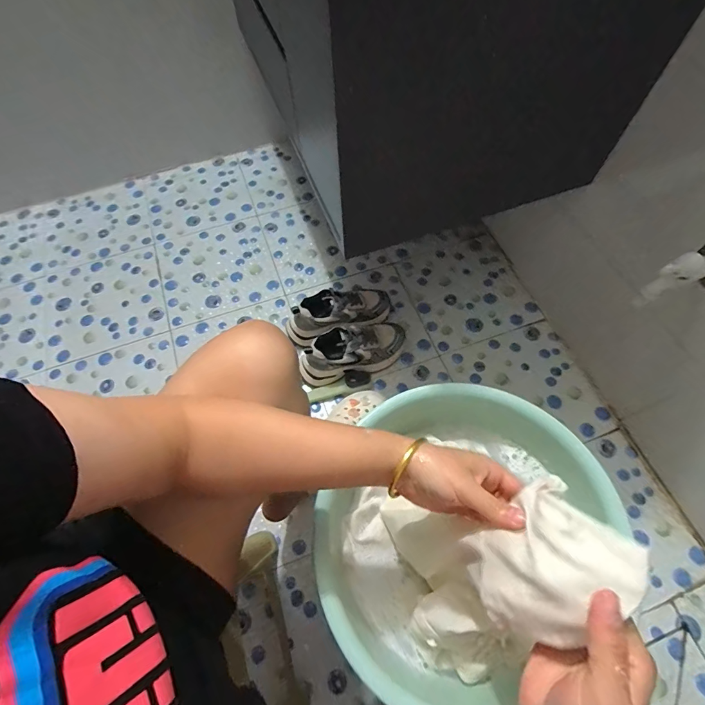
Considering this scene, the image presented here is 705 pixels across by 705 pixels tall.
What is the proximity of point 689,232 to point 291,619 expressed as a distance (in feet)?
3.939

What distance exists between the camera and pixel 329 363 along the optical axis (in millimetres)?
825

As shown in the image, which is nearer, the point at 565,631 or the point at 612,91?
the point at 565,631

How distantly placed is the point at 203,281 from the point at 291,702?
91.3 centimetres

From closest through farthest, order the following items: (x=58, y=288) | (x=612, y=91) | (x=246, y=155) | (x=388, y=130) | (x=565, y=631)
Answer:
(x=565, y=631) → (x=388, y=130) → (x=612, y=91) → (x=58, y=288) → (x=246, y=155)

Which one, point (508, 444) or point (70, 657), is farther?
point (508, 444)

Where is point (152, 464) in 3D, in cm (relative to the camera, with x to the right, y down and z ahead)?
(-13.4, 7.5, 26.2)

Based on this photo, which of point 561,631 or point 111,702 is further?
point 561,631

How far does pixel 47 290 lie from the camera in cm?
101.1

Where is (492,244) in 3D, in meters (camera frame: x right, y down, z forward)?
(0.391, -0.301, 1.090)

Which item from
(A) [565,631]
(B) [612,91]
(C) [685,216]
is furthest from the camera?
(C) [685,216]

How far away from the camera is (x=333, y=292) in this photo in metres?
0.881

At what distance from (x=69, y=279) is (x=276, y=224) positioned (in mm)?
569

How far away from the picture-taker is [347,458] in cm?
32.8

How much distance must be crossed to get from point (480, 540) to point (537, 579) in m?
0.061

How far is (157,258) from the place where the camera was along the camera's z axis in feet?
3.523

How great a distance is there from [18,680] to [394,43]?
55.8 cm

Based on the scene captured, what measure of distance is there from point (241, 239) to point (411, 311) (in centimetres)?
52.2

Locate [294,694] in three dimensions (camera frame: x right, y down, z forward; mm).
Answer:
(-97, 574, 655)

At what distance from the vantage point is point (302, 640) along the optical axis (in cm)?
69.4

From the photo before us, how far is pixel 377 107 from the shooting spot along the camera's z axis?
18.57 inches

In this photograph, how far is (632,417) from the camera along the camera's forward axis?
81.3 cm

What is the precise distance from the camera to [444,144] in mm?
567
